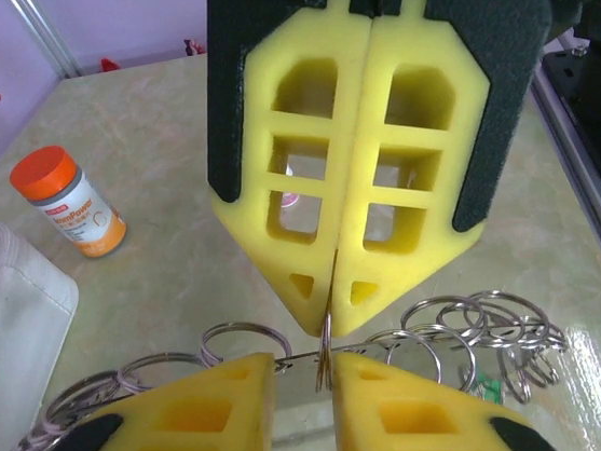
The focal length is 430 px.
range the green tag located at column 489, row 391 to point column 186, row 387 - 0.253 m
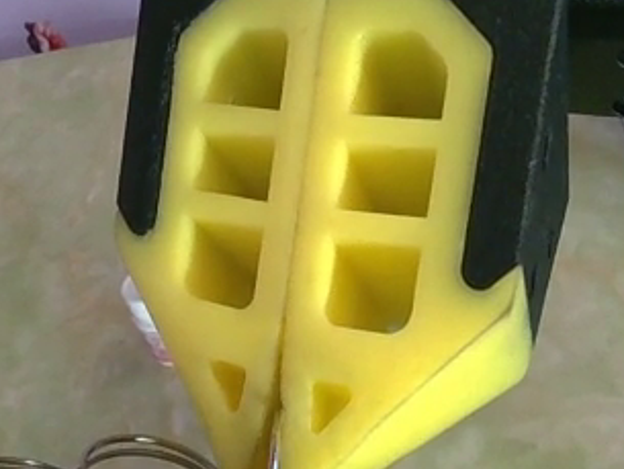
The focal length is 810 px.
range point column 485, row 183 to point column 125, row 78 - 0.592 m
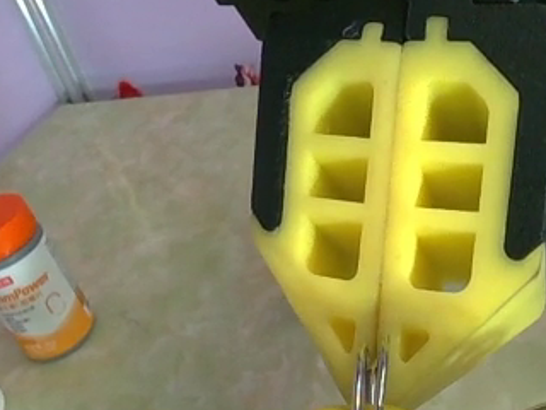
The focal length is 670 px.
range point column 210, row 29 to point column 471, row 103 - 0.742 m
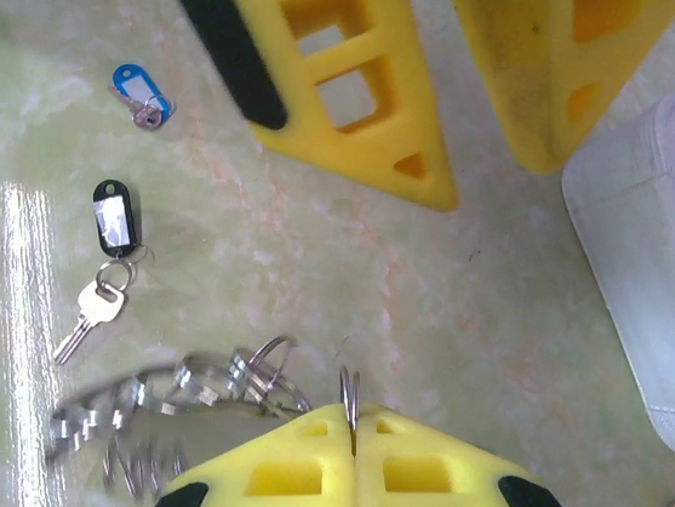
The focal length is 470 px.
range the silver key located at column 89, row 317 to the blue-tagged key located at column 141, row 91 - 0.151 m
